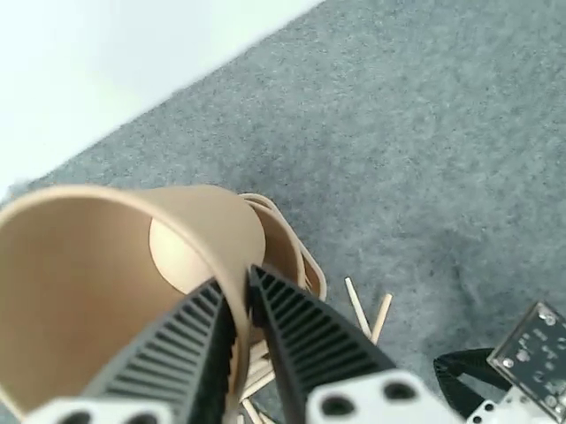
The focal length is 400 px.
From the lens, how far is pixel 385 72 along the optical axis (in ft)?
1.153

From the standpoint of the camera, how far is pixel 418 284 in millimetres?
315

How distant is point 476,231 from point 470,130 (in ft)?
0.287

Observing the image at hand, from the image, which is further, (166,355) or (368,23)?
(368,23)

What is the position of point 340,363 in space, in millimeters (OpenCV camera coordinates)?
(14, 33, 87)

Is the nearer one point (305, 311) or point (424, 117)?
point (305, 311)

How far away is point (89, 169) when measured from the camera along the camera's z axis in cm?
33.5

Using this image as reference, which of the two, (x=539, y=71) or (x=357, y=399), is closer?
(x=357, y=399)

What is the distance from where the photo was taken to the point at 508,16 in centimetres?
36.2

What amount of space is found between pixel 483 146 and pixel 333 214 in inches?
5.53

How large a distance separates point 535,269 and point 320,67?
0.242m

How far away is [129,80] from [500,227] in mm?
335

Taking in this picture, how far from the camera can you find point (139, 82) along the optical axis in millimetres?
350

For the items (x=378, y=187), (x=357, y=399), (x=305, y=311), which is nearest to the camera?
(x=357, y=399)

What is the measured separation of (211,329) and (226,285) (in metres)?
0.016

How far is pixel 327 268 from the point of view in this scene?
31.8 cm

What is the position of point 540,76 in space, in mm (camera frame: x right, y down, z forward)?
(233, -118, 352)

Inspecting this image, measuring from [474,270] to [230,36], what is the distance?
28.6cm

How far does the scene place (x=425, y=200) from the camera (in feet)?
1.082

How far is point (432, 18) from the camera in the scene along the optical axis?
0.361 meters

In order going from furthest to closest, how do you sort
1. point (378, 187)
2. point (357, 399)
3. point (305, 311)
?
point (378, 187) > point (305, 311) > point (357, 399)

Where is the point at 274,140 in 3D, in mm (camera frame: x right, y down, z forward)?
(-1, -60, 340)

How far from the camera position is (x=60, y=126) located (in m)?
0.342
